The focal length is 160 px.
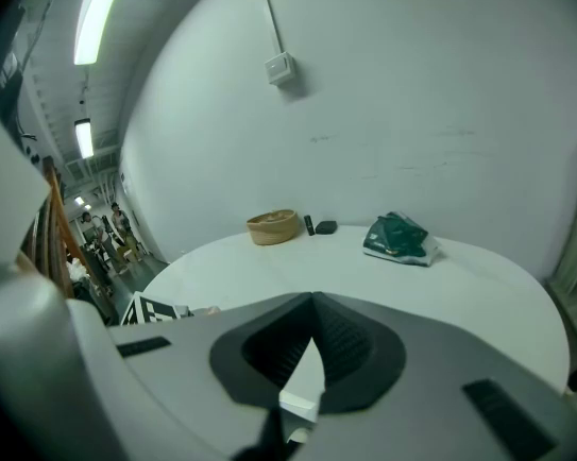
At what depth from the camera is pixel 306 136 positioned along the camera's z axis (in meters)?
0.484

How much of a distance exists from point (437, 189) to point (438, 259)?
231mm

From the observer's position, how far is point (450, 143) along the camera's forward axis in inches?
10.82

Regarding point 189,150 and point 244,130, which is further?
point 189,150

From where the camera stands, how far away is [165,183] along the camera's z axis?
1.209m

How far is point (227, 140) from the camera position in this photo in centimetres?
65.6

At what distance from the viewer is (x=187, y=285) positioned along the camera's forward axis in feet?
1.682

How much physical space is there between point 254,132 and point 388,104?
492mm

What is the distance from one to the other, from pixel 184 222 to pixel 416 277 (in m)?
1.568

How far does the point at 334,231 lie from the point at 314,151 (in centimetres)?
28.9

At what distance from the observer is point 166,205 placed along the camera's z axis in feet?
4.569

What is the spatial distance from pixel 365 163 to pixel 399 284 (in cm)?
36.1

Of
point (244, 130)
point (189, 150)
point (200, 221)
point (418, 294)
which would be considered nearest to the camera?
point (418, 294)

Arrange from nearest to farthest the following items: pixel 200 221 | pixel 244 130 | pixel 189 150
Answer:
pixel 244 130, pixel 189 150, pixel 200 221

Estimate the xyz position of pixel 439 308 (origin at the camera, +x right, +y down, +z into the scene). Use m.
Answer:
(0.251, 0.143, 0.194)

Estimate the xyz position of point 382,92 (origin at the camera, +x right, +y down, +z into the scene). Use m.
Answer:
(0.255, -0.385, 0.307)

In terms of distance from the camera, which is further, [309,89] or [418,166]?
[309,89]

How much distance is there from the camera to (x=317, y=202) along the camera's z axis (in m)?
0.588

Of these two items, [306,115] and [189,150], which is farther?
[189,150]

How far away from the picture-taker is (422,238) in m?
0.279

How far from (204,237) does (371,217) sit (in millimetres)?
1176

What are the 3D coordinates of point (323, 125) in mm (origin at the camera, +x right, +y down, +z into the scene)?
(107, -334, 440)

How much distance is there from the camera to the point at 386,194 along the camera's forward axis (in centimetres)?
44.7
